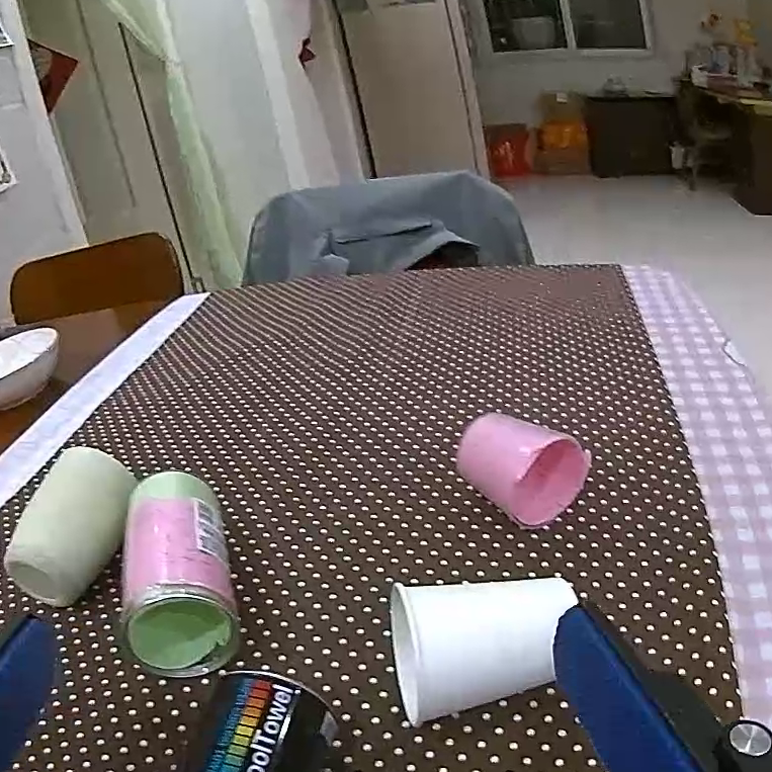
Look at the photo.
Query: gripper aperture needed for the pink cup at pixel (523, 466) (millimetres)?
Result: 58 mm
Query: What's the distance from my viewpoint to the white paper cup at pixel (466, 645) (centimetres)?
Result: 27 cm
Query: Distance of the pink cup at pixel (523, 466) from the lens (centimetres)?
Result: 37 cm
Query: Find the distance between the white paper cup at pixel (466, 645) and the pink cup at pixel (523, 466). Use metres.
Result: 0.14 m
